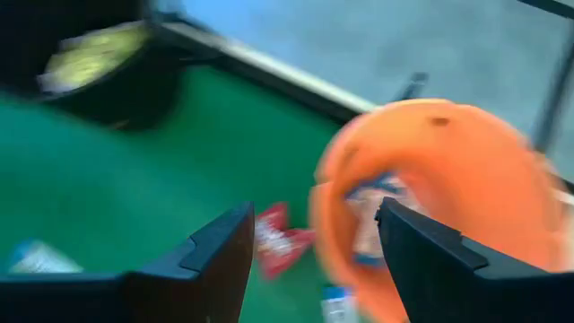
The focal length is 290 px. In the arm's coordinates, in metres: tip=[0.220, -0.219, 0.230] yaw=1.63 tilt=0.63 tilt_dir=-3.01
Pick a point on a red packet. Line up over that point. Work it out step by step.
Red packet: at (283, 243)
Where the gripper would land: (313, 225)
Error right in the picture ≈ -0.030 m
Error up in the picture ≈ -0.013 m
Picture right, in the arm's axes = (cos(yaw), sin(yaw)) = (cos(1.63), sin(1.63)) = (-0.059, 0.998)
Picture up, in the arm's axes = (-sin(yaw), cos(yaw)) = (-0.998, -0.059)
Move = error right × picture right + error up × picture up = -0.030 × (-0.059, 0.998) + (-0.013) × (-0.998, -0.059) = (0.015, -0.029) m
New position = tip + move = (0.220, -0.219) + (0.015, -0.029) = (0.235, -0.248) m
Distance to move = √(0.015² + (-0.029)²) = 0.033 m
Lined up before moving (within 0.02 m)? 0.033 ≥ 0.02, so no
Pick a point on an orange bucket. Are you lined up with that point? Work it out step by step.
Orange bucket: at (471, 170)
Where the gripper would land: (313, 225)
Error right in the picture ≈ 0.144 m
Error up in the picture ≈ 0.052 m
Picture right, in the arm's axes = (cos(yaw), sin(yaw)) = (cos(1.63), sin(1.63)) = (-0.059, 0.998)
Picture up, in the arm's axes = (-sin(yaw), cos(yaw)) = (-0.998, -0.059)
Move = error right × picture right + error up × picture up = 0.144 × (-0.059, 0.998) + 0.052 × (-0.998, -0.059) = (-0.060, 0.141) m
New position = tip + move = (0.220, -0.219) + (-0.060, 0.141) = (0.160, -0.078) m
Distance to move = √((-0.060)² + 0.141²) = 0.153 m
Lined up (within 0.02 m)? 0.153 ≥ 0.02, so no
